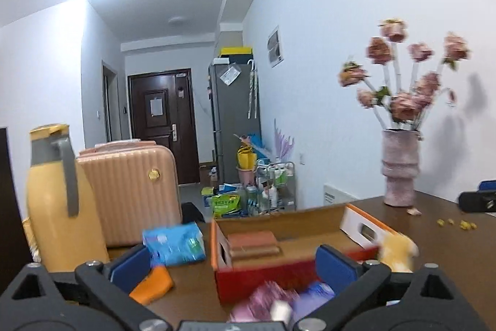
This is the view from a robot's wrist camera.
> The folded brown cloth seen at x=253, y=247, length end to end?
~99 mm
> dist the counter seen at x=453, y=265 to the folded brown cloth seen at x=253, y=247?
~414 mm
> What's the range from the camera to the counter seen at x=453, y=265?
~373 mm
